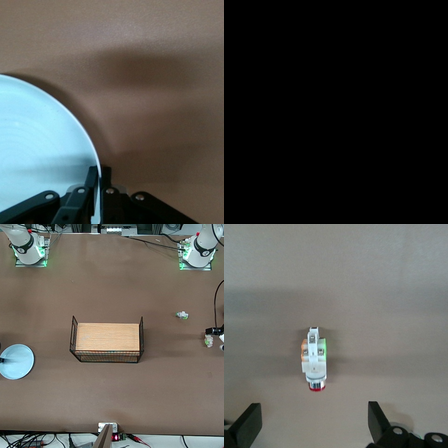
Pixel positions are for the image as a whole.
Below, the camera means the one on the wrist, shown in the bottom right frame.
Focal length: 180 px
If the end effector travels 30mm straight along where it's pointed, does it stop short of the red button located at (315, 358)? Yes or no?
Yes
